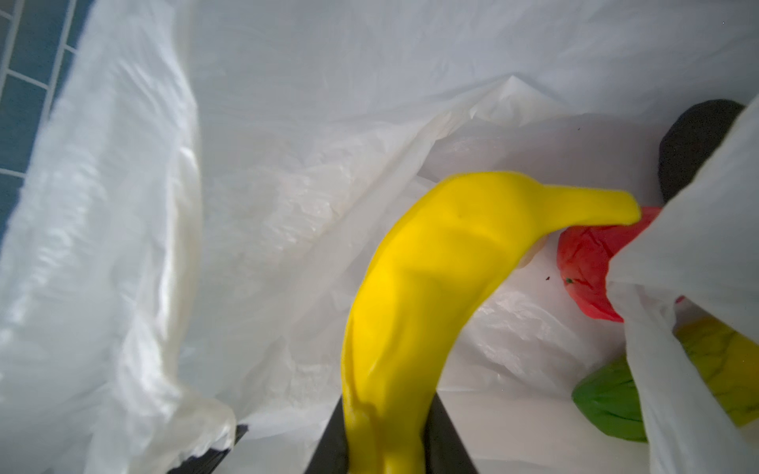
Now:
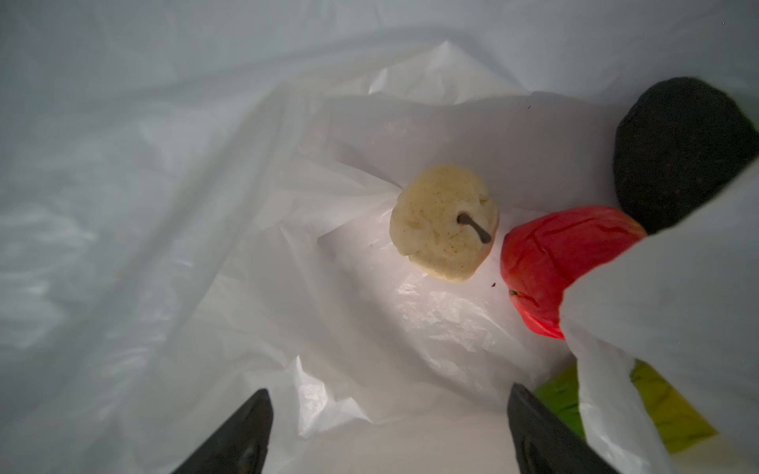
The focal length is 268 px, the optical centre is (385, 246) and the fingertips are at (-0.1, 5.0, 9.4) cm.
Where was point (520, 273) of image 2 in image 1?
[577, 262]
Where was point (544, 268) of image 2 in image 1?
[599, 257]
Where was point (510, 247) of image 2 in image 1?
[566, 241]
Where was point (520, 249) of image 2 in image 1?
[576, 242]
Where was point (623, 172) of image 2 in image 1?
[667, 177]
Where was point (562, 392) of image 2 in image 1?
[617, 371]
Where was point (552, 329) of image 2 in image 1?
[606, 311]
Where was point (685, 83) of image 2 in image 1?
[717, 104]
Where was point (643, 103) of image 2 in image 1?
[682, 121]
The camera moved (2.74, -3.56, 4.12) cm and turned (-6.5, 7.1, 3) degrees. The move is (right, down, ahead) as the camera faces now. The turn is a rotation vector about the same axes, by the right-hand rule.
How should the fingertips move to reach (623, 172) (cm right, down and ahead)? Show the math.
Match in image 1: (667, 177)
Lens distortion: small
Corrected for the turn = (667, 177) rotated by (6.5, -7.1, -3) degrees = (609, 140)
Disparity in y = 140 - 172 = -32 px
Pixels from centre = 140 - 246 = -106 px
Depth = (focal length * move down - pixels from centre * move ahead) / disparity = (268 * (-3.56) - (-106) * 4.12) / (-32) = (-954.08 - (-436.72)) / (-32) = -517.36 / (-32) = 16.2 cm
Right of the camera ~ 14.4 cm
Down from the camera ~ -4.2 cm
Offset = (right, down, depth) - fingertips = (14.4, -4.2, 16.2) - (-0.1, 5.0, 9.4) = (14.5, -9.2, 6.8) cm
Between the fingers? no
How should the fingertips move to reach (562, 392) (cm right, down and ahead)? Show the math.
Match in image 1: (617, 371)
Lens distortion: small
Corrected for the turn = (617, 371) rotated by (6.5, -7.1, -3) degrees = (561, 317)
Disparity in y = 317 - 392 = -75 px
Pixels from centre = 317 - 246 = 71 px
Depth = (focal length * move down - pixels from centre * move ahead) / disparity = (268 * (-3.56) - 71 * 4.12) / (-75) = (-954.08 - 292.52) / (-75) = -1246.6 / (-75) = 16.6 cm
Right of the camera ~ 11.0 cm
Down from the camera ~ 8.5 cm
Offset = (right, down, depth) - fingertips = (11.0, 8.5, 16.6) - (-0.1, 5.0, 9.4) = (11.1, 3.5, 7.2) cm
Between the fingers? no
